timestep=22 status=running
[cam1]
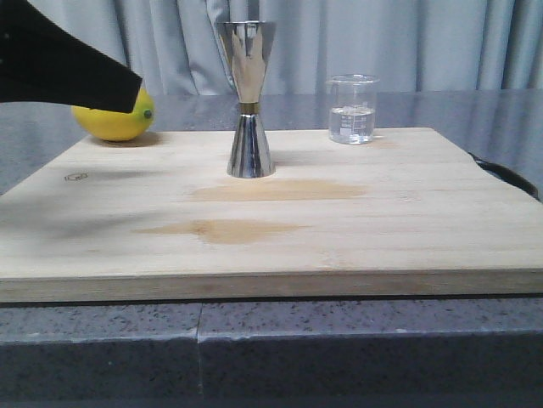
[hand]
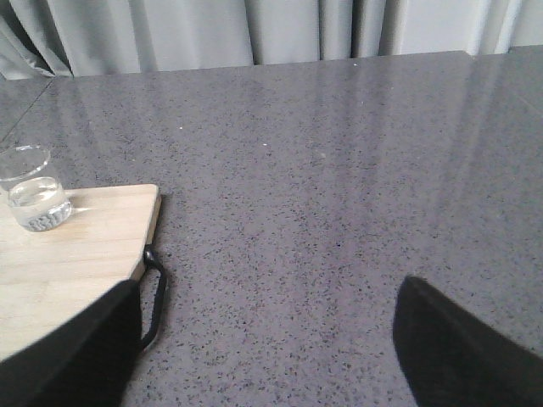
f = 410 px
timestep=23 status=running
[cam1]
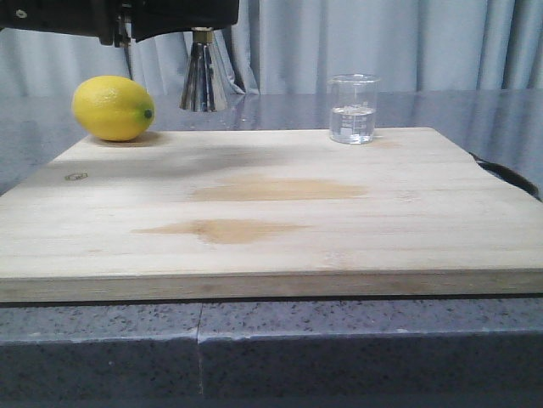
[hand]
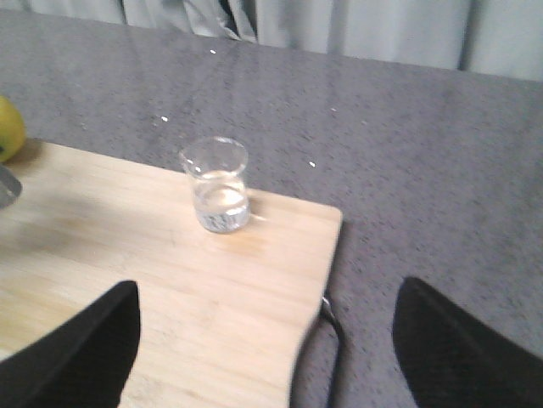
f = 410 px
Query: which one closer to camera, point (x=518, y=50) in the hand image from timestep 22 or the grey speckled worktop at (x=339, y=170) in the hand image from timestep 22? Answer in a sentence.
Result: Between point (x=518, y=50) in the hand image from timestep 22 and the grey speckled worktop at (x=339, y=170) in the hand image from timestep 22, the one that comes first in depth is the grey speckled worktop at (x=339, y=170) in the hand image from timestep 22.
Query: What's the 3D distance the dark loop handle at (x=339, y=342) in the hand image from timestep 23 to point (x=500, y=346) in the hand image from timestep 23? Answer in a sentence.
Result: As the crow flies, the dark loop handle at (x=339, y=342) in the hand image from timestep 23 to point (x=500, y=346) in the hand image from timestep 23 is 0.202 m.
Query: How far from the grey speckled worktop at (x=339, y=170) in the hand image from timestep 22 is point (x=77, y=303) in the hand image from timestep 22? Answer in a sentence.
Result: The distance of point (x=77, y=303) in the hand image from timestep 22 from the grey speckled worktop at (x=339, y=170) in the hand image from timestep 22 is about 0.278 m.
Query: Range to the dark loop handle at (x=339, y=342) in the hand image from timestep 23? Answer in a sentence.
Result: The depth of the dark loop handle at (x=339, y=342) in the hand image from timestep 23 is 0.273 m.
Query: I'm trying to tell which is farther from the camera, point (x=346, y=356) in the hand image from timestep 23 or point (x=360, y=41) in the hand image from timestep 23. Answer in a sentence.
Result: Comparing point (x=360, y=41) in the hand image from timestep 23 and point (x=346, y=356) in the hand image from timestep 23, the more distant object is point (x=360, y=41) in the hand image from timestep 23.
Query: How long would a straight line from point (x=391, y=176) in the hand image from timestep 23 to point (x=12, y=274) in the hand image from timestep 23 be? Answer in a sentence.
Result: Point (x=391, y=176) in the hand image from timestep 23 and point (x=12, y=274) in the hand image from timestep 23 sit about 0.331 m from each other.
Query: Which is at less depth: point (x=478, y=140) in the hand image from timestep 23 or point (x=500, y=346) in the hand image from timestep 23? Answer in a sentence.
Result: When point (x=478, y=140) in the hand image from timestep 23 and point (x=500, y=346) in the hand image from timestep 23 are compared by distance to the camera, the closer is point (x=500, y=346) in the hand image from timestep 23.
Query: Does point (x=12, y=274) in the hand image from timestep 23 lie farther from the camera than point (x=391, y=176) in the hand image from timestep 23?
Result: no
